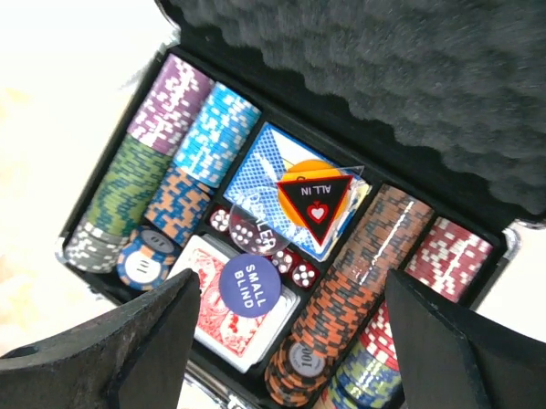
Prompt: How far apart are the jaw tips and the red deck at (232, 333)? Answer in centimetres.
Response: 16.9 centimetres, roughly.

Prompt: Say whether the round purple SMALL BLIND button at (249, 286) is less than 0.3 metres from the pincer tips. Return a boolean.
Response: true

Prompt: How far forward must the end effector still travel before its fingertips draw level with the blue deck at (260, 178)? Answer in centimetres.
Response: 13.3 centimetres forward.

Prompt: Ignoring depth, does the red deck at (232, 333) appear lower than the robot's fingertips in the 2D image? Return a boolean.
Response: True.

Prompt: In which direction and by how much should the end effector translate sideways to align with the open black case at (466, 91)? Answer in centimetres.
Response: Looks like 8.2 centimetres right.

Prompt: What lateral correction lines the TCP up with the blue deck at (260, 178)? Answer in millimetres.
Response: Should be 29 millimetres left.

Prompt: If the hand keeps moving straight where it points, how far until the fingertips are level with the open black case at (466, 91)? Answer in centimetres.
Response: 8.9 centimetres more.

